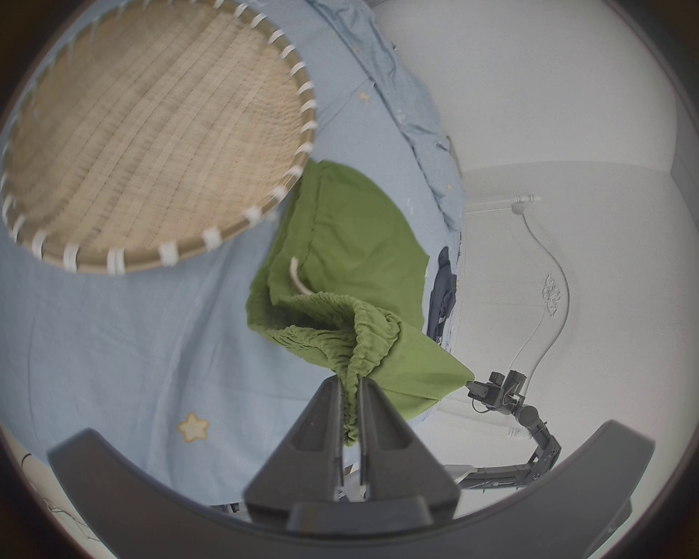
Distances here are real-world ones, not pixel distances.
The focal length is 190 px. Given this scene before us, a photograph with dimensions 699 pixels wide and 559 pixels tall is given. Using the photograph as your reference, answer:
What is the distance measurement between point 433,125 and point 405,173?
0.33 meters

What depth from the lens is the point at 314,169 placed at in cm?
21.9

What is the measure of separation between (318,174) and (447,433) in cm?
115.0

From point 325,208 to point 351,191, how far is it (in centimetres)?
6.8

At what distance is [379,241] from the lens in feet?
1.06

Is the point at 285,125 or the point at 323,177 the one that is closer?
the point at 285,125

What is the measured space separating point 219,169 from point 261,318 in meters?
0.15

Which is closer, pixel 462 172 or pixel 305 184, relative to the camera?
pixel 305 184

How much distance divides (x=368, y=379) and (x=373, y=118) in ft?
1.66

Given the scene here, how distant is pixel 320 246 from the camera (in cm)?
22.4

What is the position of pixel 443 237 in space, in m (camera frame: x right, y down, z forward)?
(0.425, -0.193, 0.791)

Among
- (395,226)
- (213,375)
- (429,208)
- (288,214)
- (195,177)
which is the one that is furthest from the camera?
(429,208)

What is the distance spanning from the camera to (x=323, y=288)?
220 millimetres

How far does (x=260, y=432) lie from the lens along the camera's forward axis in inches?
7.12

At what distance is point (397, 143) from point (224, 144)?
462 mm

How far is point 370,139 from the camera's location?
0.34m

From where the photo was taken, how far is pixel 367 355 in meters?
0.09

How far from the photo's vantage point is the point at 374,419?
0.198 ft

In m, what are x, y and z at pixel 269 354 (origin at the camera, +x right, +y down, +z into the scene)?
(-0.092, 0.086, 0.199)

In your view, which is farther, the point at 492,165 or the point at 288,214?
the point at 492,165

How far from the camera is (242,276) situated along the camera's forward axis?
175 mm

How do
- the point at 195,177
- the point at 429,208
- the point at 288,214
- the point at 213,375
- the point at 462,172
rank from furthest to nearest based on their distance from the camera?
1. the point at 462,172
2. the point at 429,208
3. the point at 288,214
4. the point at 213,375
5. the point at 195,177

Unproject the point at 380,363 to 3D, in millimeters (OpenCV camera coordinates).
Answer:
(18, 47, 100)
